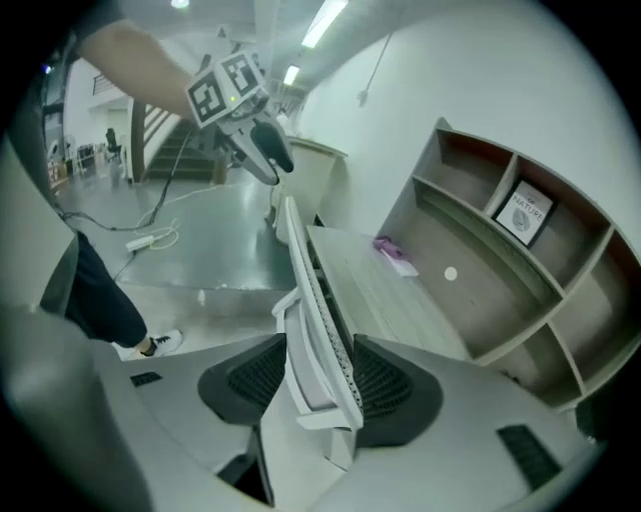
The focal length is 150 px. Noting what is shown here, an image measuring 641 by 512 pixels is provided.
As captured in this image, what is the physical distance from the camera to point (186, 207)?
1.148 metres

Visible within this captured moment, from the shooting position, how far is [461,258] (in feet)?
1.424

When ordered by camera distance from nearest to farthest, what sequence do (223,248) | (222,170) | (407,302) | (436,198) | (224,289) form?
(407,302), (436,198), (224,289), (223,248), (222,170)

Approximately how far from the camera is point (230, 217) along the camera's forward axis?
4.104ft

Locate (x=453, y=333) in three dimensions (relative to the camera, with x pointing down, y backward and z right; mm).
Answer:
(259, -388, 457)

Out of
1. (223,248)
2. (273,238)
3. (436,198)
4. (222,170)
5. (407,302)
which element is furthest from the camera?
(222,170)

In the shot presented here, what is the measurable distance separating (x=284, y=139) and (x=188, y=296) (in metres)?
0.926

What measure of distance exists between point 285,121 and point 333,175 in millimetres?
3293

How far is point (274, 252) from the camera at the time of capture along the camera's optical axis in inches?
43.03

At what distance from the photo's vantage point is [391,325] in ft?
1.172

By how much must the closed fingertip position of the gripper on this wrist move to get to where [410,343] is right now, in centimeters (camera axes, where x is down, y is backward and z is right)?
(16.6, -21.9, 23.7)

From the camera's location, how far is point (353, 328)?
0.321m

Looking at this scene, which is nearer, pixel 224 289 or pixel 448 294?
pixel 448 294

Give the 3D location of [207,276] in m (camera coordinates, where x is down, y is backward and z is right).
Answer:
(0.102, -0.749, -0.654)

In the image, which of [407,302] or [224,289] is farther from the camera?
[224,289]

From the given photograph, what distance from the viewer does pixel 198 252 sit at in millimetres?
841

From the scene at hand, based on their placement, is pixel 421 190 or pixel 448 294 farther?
pixel 421 190

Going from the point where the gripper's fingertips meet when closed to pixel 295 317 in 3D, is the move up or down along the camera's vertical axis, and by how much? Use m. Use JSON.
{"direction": "down", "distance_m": 0.178}

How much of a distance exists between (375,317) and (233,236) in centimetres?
113.3

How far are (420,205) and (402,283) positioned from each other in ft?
1.239

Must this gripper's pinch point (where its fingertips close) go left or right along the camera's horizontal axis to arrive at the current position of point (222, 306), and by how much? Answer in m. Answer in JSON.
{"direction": "left", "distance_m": 0.590}

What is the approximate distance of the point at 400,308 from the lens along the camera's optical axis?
0.416 metres

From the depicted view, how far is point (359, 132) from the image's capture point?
1.014 meters

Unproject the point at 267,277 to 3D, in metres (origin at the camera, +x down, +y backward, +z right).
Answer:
(0.117, -0.905, -0.330)

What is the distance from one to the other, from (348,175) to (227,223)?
1107 mm

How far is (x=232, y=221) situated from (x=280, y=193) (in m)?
0.505

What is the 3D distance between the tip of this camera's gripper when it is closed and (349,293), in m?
0.310
